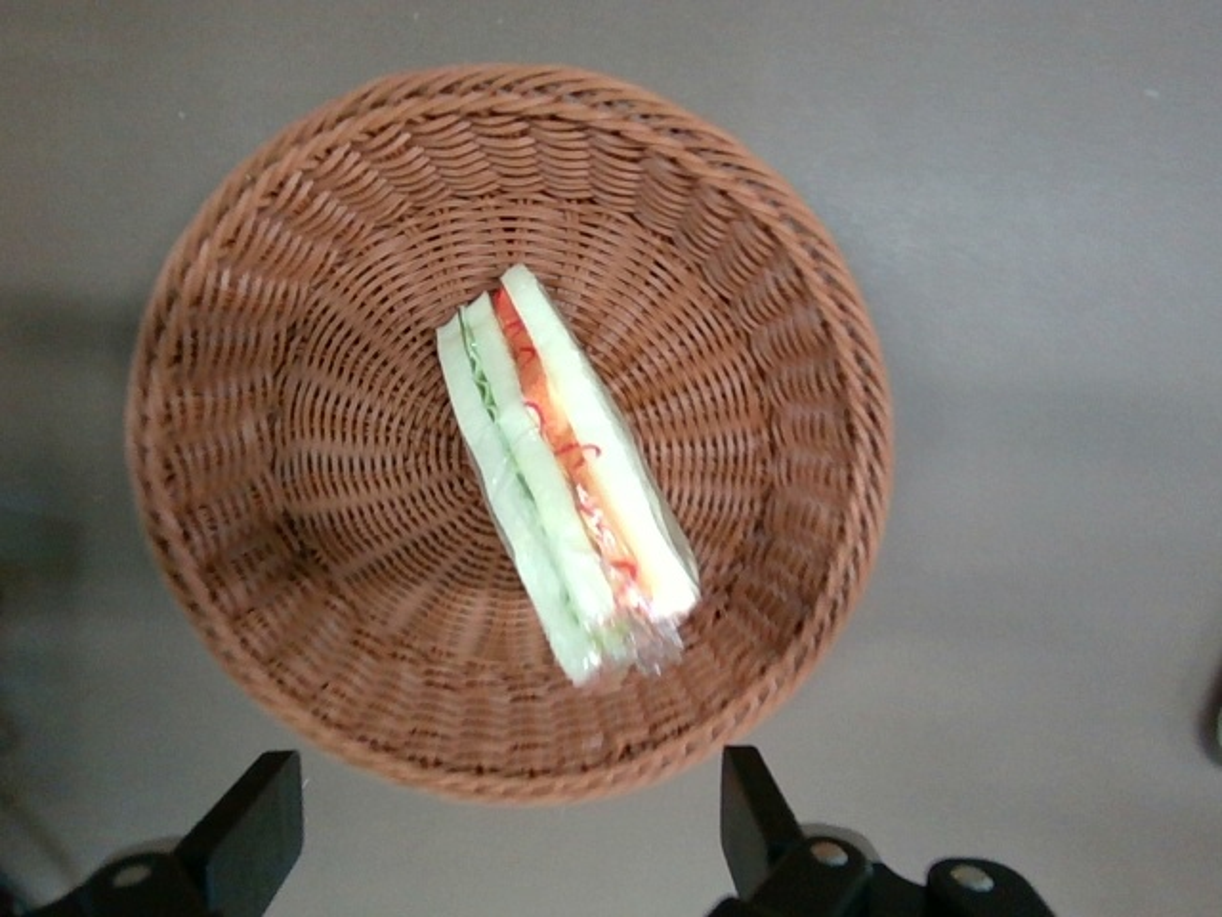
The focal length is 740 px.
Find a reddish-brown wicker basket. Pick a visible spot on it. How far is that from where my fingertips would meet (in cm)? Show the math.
Where the fingertips would meet: at (561, 705), depth ≈ 16.3 cm
Reddish-brown wicker basket: at (329, 549), depth ≈ 33.3 cm
Forward = object depth - fingertip depth = 33.3 - 16.3 = 17.0 cm
Right of the fingertips ≈ -11.7 cm
Down from the fingertips ≈ -1.6 cm
Distance = √(forward² + right² + down²) = √(17.0² + (-11.7)² + (-1.6)²) = 20.7 cm
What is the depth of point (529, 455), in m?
0.253
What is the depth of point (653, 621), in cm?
23.5
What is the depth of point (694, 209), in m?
0.276
